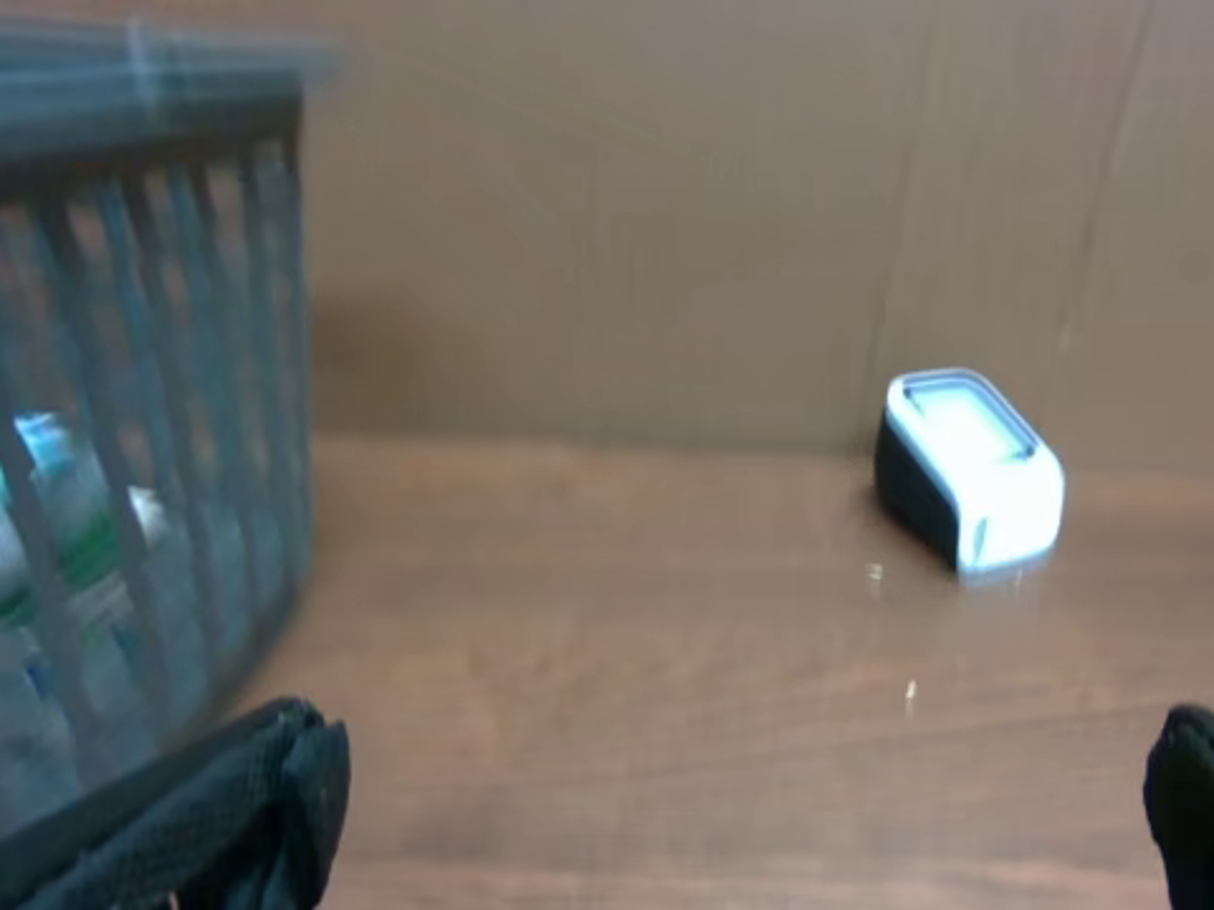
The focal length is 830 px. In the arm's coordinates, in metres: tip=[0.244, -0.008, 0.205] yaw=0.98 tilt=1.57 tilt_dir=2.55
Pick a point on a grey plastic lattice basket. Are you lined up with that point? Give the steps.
Grey plastic lattice basket: pixel (112, 304)
Going straight down, the gripper lands: below the image
Offset right in the image ≈ -0.182 m
Offset up in the image ≈ 0.165 m
Image right, in the arm's axes = (cos(yaw), sin(yaw)) = (cos(0.98), sin(0.98)) = (0.557, 0.830)
Image up, in the arm's axes = (-sin(yaw), cos(yaw)) = (-0.830, 0.557)
Move = offset right × image right + offset up × image up = -0.182 × (0.557, 0.830) + 0.165 × (-0.830, 0.557) = (-0.238, -0.059) m
Target = tip + move = (0.244, -0.008) + (-0.238, -0.059) = (0.006, -0.067) m
Length of the move = √((-0.238)² + (-0.059)²) = 0.245 m
Lined up (within 0.02 m)? 0.245 ≥ 0.02, so no
